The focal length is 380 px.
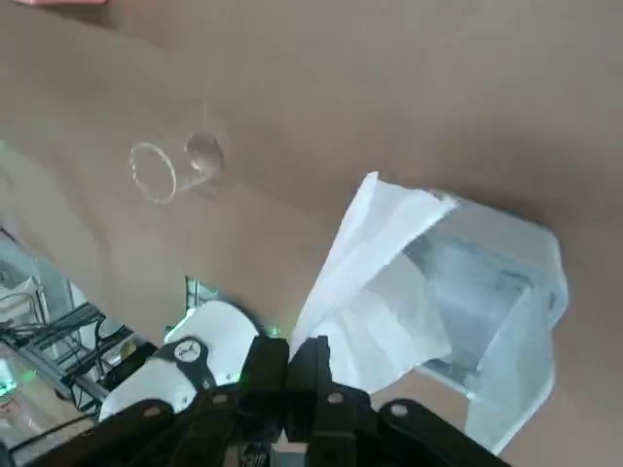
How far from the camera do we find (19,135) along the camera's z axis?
759 mm

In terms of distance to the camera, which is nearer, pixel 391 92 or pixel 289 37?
pixel 391 92

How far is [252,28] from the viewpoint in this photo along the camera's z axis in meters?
0.434

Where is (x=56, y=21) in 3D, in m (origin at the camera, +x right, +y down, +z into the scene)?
(-0.398, -0.334, 0.578)

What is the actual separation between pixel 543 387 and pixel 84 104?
2.404ft

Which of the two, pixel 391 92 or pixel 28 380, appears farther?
pixel 28 380

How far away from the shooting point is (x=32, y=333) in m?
1.430

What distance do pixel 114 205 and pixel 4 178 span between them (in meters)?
0.382

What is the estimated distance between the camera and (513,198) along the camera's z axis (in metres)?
0.379

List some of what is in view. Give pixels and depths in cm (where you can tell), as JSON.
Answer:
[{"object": "tissue", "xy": [375, 291]}, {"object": "grey bin", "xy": [545, 241], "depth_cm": 34.2}]

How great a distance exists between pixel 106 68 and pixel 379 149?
0.446 metres

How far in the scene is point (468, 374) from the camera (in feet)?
1.214

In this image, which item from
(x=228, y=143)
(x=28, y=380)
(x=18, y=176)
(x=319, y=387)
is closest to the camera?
(x=319, y=387)

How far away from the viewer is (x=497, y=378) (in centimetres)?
30.1

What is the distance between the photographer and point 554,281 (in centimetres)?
28.0

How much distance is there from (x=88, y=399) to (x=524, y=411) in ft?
5.286

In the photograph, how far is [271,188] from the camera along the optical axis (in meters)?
0.517

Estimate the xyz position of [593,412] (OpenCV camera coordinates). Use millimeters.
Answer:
(323, 202, 433)
